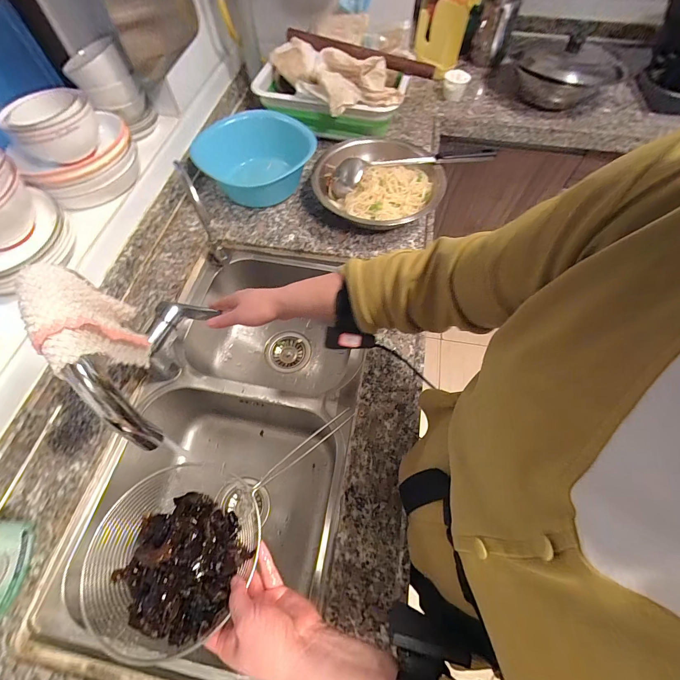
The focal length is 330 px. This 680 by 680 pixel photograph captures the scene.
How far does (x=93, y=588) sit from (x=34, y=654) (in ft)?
0.58

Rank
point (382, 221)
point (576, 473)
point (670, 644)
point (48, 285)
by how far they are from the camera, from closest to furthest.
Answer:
1. point (670, 644)
2. point (576, 473)
3. point (48, 285)
4. point (382, 221)

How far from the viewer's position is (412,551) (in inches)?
16.00

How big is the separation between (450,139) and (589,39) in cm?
86.3

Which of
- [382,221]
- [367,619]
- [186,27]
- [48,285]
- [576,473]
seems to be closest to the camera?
[576,473]

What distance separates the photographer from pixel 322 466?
0.68 m

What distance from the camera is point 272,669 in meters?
0.29

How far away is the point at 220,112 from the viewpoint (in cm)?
96.6

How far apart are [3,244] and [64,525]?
1.435 feet

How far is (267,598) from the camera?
351 millimetres

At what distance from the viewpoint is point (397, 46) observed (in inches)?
38.38

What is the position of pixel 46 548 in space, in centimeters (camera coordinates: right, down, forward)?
(-40.8, 29.0, 45.5)

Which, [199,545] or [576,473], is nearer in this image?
[576,473]

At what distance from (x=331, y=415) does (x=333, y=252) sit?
0.35 metres

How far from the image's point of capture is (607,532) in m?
0.16

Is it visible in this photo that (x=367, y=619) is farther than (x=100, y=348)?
Yes

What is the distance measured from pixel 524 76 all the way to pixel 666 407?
49.27 inches

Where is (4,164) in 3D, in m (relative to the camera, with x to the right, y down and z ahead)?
(-0.470, -0.245, 0.457)

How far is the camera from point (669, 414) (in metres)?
0.16

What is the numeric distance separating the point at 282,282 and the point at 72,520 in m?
0.56

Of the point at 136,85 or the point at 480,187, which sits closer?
the point at 136,85

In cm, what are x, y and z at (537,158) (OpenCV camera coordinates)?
(62.1, -57.0, 102.7)

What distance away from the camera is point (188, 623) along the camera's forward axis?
33.6 cm
